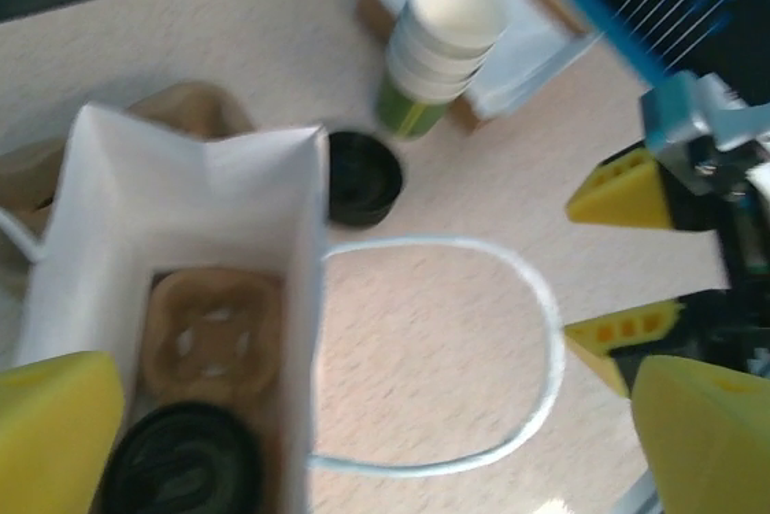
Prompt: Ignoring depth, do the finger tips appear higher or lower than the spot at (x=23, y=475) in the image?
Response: In the image, the finger tips appear higher than the spot at (x=23, y=475).

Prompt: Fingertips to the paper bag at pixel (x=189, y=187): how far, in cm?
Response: Roughly 21.3 centimeters.

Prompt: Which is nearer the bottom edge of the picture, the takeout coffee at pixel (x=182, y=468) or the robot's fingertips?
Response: The takeout coffee at pixel (x=182, y=468) is nearer the bottom of the picture than the robot's fingertips.

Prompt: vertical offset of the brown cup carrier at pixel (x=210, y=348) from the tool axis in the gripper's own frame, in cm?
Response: Move 24.5 centimeters down.

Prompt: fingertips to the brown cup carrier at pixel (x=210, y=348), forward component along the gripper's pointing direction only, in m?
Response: Around 0.259 meters forward.

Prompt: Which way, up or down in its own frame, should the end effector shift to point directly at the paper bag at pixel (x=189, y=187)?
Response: Shift down.

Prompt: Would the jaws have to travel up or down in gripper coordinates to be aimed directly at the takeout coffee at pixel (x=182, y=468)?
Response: It's down.

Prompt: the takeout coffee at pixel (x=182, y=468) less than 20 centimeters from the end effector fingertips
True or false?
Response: False

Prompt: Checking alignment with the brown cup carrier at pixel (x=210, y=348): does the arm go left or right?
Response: Left, I think.

